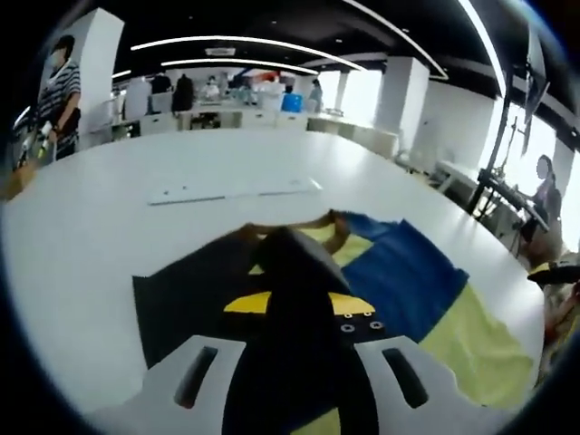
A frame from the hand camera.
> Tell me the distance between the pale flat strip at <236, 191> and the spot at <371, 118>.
479.0 cm
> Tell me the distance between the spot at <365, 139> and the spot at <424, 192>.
252.2 cm
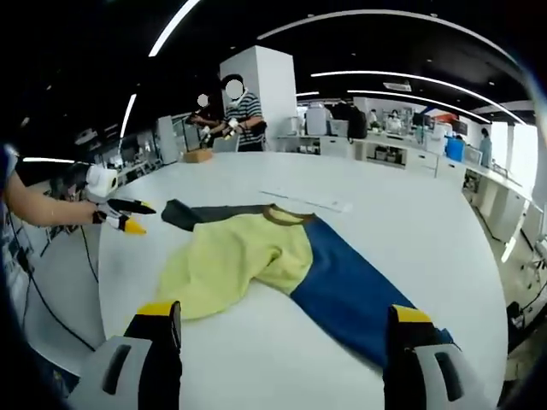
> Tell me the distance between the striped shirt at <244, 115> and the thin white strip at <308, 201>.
137.5 cm
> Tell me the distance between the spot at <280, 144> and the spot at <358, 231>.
284.1 cm
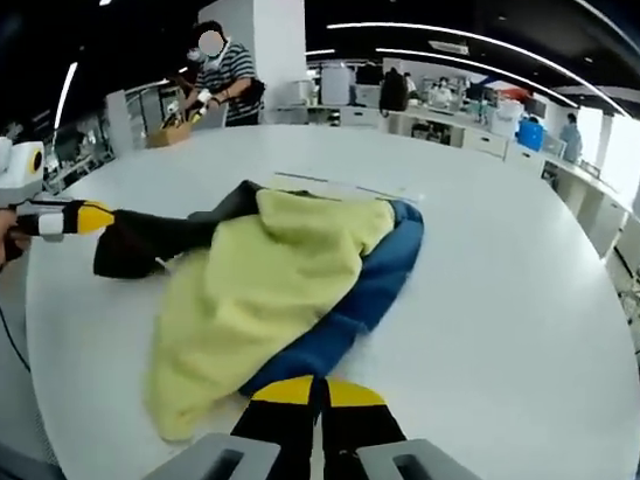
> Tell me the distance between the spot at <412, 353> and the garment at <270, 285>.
12.9 cm
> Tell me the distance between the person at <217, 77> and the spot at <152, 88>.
499.9 cm
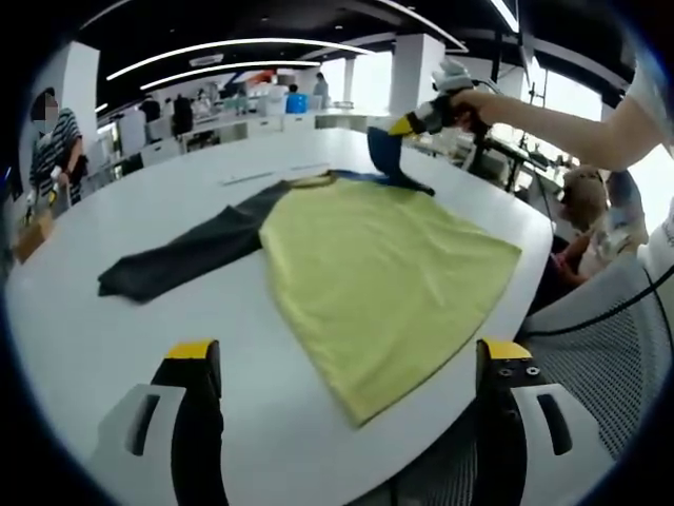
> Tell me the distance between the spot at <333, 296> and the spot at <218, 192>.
36.8 cm
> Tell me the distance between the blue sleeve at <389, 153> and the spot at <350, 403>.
40.7 cm
